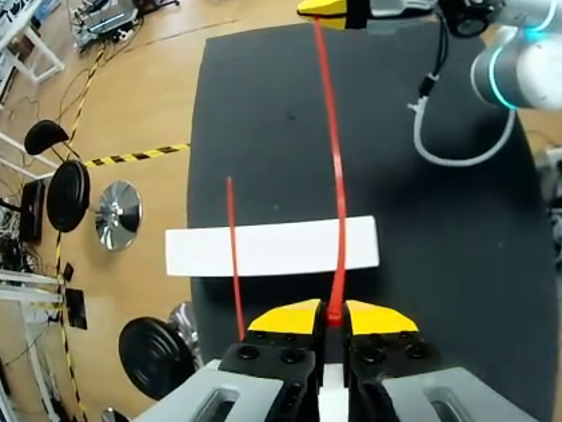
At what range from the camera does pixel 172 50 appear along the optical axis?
5.284 ft

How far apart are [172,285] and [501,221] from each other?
1.341 m

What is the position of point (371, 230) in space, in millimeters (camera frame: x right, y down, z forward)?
(109, 25, 332)

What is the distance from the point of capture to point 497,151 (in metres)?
0.420

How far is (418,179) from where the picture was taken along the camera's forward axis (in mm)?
439

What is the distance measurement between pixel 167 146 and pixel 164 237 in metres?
0.484

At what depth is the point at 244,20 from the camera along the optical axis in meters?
1.571

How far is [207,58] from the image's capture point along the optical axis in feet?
1.842

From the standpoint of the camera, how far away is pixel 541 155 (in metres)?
0.838

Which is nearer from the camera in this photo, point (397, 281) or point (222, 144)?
point (397, 281)

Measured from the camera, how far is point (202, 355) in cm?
44.1

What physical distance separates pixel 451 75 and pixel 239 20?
5.337ft

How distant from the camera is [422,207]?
42.9 centimetres

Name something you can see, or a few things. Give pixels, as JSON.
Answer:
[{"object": "red tape", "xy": [334, 136]}]

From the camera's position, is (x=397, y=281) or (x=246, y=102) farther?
(x=246, y=102)

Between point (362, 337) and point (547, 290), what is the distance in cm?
56.9

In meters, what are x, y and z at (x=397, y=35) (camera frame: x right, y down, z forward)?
(0.246, -0.393, 0.504)
